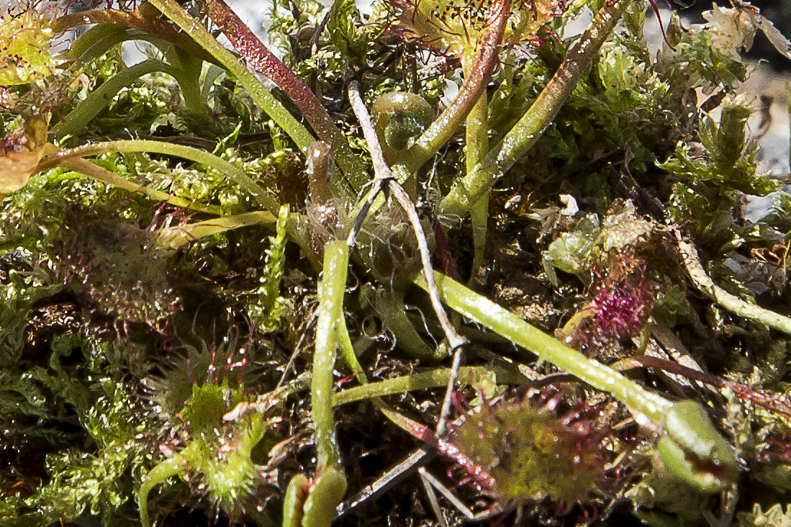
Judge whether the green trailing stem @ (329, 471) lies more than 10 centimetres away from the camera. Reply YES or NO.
NO

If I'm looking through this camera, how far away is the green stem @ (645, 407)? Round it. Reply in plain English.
It's about 6 centimetres away.

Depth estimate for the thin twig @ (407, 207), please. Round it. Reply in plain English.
Estimated at 7 centimetres.

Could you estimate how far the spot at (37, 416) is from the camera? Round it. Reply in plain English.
It's 8 centimetres away.

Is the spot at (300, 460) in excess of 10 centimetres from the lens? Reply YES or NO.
NO

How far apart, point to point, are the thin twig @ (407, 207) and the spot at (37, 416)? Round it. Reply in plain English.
About 3 centimetres.

